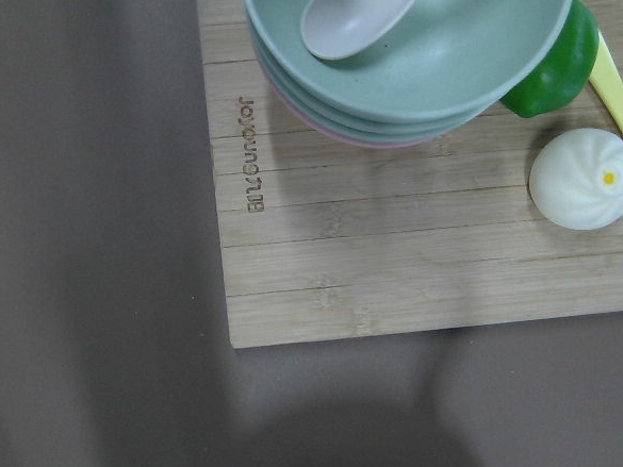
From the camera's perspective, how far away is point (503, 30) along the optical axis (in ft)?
0.741

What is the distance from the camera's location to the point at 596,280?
318mm

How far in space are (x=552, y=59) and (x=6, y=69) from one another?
0.318 metres

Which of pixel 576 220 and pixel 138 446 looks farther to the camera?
pixel 138 446

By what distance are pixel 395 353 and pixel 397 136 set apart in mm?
156

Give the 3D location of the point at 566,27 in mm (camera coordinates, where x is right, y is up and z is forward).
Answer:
(132, 108, 258)

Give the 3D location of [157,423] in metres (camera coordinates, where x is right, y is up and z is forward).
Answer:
(-0.101, -0.124, 0.319)

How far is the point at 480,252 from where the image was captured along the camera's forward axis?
313 mm

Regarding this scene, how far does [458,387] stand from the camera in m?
0.323

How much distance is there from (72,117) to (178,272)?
117 mm

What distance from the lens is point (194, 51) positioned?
30.4 cm

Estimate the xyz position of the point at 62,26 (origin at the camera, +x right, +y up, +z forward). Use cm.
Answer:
(-15.4, 12.9, 30.1)

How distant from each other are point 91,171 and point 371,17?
0.635ft

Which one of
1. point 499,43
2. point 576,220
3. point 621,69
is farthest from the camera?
point 621,69

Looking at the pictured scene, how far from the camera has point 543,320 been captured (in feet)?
1.056

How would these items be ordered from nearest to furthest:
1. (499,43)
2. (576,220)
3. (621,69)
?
(499,43), (576,220), (621,69)

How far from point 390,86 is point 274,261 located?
0.414 ft

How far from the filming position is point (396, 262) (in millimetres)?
310

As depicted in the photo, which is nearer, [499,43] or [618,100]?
[499,43]

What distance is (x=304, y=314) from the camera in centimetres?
31.0

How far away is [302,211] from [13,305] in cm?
19.6

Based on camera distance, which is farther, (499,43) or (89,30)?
(89,30)

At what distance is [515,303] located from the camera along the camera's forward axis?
317 mm
